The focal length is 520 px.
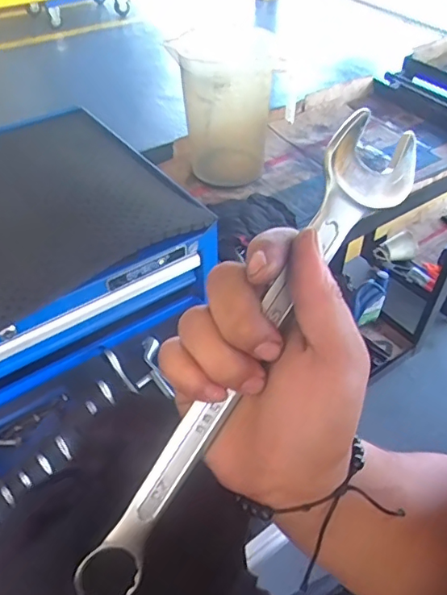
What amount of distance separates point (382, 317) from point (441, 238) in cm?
54.6

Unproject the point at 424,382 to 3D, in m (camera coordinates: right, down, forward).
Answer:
(0.693, 0.293, 1.753)

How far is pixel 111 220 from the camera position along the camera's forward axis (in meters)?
0.758

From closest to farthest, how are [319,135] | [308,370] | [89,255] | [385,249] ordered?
[308,370] → [89,255] → [319,135] → [385,249]

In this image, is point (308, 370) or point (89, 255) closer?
point (308, 370)

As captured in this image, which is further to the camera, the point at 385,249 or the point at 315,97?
the point at 385,249

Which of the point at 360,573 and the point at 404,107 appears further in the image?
the point at 404,107

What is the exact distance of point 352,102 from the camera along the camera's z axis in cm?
136.9

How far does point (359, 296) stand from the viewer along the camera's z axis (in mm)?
1726

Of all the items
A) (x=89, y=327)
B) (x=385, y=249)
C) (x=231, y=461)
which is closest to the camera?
(x=231, y=461)

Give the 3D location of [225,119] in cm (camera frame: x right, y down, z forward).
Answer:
(0.5, -34.1, 100.8)

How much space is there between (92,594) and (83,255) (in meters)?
0.536

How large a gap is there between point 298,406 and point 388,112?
4.322 feet

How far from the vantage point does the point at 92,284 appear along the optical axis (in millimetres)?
728

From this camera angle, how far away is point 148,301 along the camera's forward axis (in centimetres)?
85.0

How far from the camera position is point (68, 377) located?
0.805 meters

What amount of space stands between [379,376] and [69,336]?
122.8cm

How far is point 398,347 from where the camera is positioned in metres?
1.749

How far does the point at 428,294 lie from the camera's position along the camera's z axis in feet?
6.175

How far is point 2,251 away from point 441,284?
5.010 feet

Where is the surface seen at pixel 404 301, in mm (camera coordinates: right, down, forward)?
(649, 16, 1834)

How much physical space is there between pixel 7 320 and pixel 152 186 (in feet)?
1.029

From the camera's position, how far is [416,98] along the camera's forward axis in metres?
1.400
